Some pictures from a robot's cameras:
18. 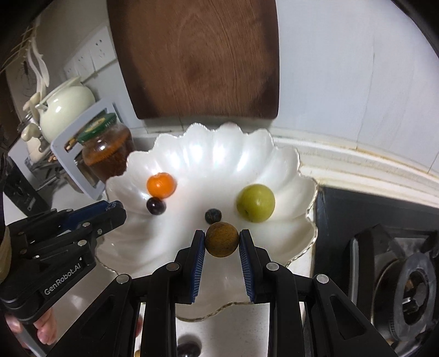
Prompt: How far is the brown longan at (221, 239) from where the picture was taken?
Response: 11.1 cm

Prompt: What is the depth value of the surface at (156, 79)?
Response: 22.0 cm

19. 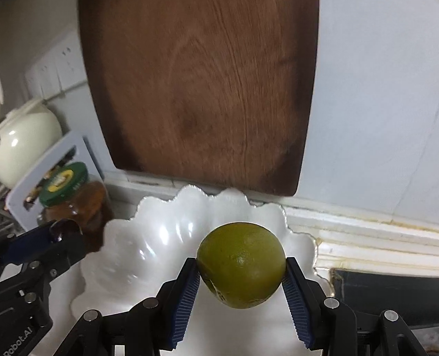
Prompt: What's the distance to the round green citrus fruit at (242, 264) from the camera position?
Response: 9.0 cm

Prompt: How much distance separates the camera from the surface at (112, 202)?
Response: 39.5 cm

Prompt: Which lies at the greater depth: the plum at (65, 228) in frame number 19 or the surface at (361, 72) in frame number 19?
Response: the surface at (361, 72) in frame number 19

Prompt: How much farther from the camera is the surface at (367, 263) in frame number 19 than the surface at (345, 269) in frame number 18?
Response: 7.9 cm

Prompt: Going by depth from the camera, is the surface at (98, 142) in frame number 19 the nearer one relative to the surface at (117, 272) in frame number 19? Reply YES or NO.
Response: NO

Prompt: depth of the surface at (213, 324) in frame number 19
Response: 20.0 cm

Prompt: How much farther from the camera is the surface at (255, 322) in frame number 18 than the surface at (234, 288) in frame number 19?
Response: 5.4 cm

